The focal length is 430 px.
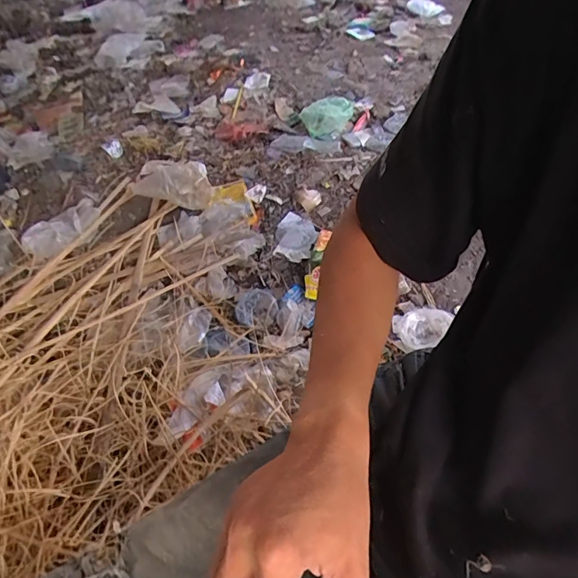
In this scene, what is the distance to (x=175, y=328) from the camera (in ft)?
2.864

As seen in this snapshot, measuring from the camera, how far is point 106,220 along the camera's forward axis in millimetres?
1057

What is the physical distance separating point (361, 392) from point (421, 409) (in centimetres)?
7.9

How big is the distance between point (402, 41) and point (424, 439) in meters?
1.629

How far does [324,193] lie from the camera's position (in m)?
1.095

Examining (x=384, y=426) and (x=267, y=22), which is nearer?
(x=384, y=426)

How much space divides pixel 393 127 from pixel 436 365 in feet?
3.358

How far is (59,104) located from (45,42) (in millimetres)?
333

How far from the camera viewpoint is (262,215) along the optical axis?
106.7cm

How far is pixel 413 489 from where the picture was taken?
352mm

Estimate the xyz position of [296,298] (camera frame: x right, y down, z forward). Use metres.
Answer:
(0.016, 0.021, 0.924)

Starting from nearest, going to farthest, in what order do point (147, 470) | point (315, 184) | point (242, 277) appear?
1. point (147, 470)
2. point (242, 277)
3. point (315, 184)

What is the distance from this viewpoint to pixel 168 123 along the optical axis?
1.348 metres

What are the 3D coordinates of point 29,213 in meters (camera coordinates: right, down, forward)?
(-0.697, -0.203, 1.164)

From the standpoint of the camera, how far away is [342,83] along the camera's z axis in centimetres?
145.2

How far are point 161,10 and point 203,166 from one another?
148.4 cm

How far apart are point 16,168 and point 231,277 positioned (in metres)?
0.807

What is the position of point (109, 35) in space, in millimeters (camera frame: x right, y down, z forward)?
(-697, -987, 1688)

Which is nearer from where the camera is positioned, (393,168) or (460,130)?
(460,130)

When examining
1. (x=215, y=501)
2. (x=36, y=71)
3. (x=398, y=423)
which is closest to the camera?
(x=398, y=423)

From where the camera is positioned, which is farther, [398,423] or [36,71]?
[36,71]

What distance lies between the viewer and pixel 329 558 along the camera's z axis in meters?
0.255

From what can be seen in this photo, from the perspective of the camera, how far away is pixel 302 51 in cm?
162.9
